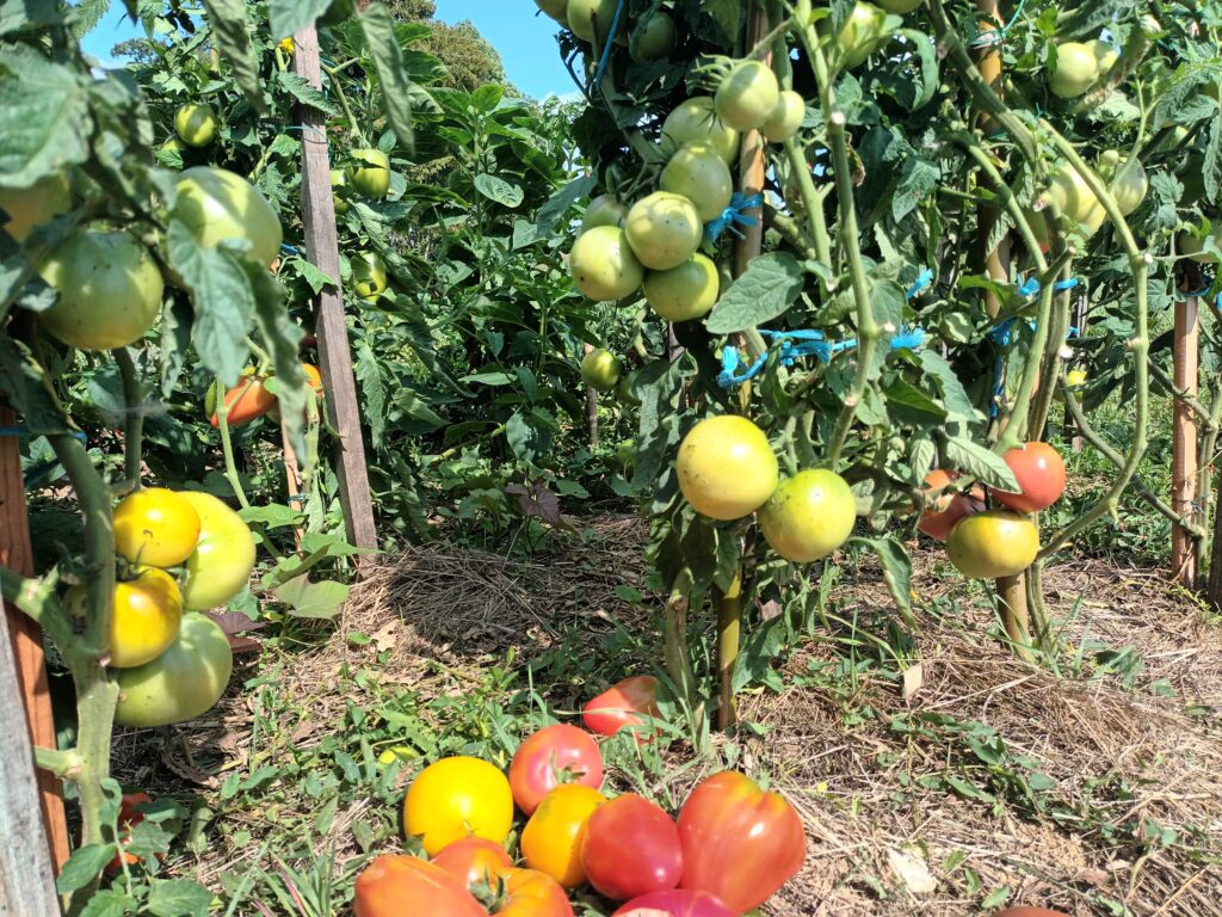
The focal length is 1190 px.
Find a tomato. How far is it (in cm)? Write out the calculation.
Location: (102, 290)
Edge pixels: (68, 344), (135, 237)
Size in the image = √((135 - 68)² + (344 - 237)²) = 126 px
True size ≈ 6.7 cm
Distance = focal length × true size / size in the image = 1190 × 6.7 / 126 = 63.3 cm
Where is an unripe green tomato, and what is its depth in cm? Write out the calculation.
Location: (699, 179)
Edge pixels: (676, 153), (724, 208)
Size in the image = √((724 - 676)² + (208 - 153)²) = 73 px
True size ≈ 5.2 cm
Distance = focal length × true size / size in the image = 1190 × 5.2 / 73 = 84.8 cm
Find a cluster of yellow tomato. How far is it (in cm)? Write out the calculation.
Location: (168, 603)
Edge pixels: (156, 725), (186, 493)
Size in the image = √((186 - 156)² + (725 - 493)²) = 234 px
True size ≈ 14.5 cm
Distance = focal length × true size / size in the image = 1190 × 14.5 / 234 = 73.7 cm
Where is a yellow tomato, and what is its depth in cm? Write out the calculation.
Location: (458, 804)
Edge pixels: (403, 812), (512, 794)
Size in the image = √((512 - 403)² + (812 - 794)²) = 110 px
True size ≈ 8.2 cm
Distance = focal length × true size / size in the image = 1190 × 8.2 / 110 = 88.7 cm
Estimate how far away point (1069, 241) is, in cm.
95.1
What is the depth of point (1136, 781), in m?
0.968
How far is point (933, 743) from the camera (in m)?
1.022
